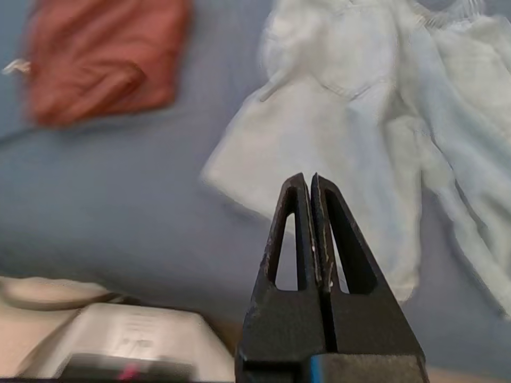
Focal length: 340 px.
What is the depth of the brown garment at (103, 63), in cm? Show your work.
True size ≈ 20.7 cm
Opposite edges: (30, 63), (178, 63)
Apparent size = 178 − 30 = 148 px
Depth = focal length × true size ÷ apparent size = 340 × 20.7 ÷ 148 = 47.6 cm
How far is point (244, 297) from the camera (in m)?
0.429
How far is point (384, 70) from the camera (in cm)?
43.9
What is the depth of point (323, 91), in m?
0.461
